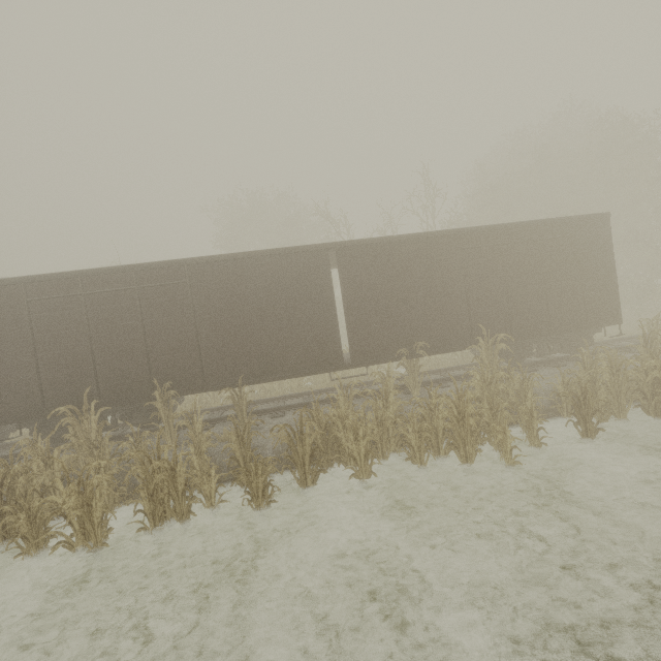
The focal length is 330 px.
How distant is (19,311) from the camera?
8.43 meters

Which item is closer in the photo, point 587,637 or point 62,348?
point 587,637

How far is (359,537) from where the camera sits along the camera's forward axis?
18.1 feet

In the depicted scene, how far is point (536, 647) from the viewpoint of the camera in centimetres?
341

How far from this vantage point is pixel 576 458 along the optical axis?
22.6 feet

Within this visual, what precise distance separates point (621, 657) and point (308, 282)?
27.7 ft

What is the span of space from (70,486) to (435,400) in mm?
6803

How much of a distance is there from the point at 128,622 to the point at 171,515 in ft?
6.18

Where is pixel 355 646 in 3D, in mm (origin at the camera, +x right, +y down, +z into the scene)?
(285, 3548, 3717)

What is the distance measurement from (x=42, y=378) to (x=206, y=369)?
403 cm

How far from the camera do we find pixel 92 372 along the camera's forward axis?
867 centimetres

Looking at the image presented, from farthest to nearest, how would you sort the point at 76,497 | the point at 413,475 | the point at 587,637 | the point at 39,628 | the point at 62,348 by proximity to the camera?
the point at 62,348 > the point at 413,475 > the point at 76,497 > the point at 39,628 > the point at 587,637

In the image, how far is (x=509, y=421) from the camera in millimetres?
8359

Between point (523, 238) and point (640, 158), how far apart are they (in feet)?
56.9

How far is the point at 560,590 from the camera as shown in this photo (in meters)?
4.00

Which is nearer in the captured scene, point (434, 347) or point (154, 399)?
point (154, 399)

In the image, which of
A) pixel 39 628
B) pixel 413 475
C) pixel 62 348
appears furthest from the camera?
pixel 62 348

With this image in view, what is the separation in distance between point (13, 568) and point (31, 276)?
21.2 ft

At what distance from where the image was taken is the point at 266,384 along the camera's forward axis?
525 inches

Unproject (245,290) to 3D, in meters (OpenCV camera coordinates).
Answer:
(-2.37, -1.11, 9.20)

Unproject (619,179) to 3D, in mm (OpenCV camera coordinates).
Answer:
(18479, -9686, 21156)

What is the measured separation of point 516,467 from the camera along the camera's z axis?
271 inches

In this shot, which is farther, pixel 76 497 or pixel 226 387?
pixel 226 387
